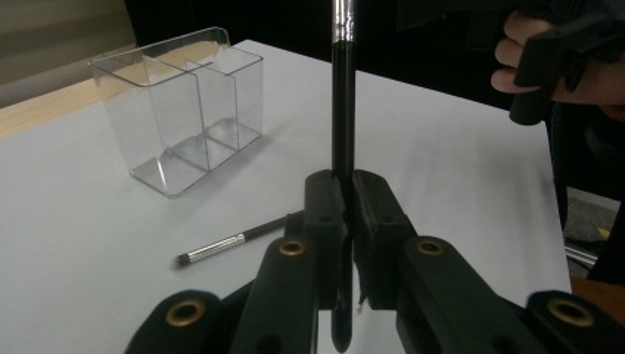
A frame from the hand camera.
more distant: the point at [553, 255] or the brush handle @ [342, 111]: The point at [553, 255]
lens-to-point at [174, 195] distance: 267 mm
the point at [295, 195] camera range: 285 mm
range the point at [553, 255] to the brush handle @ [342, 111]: 272 mm
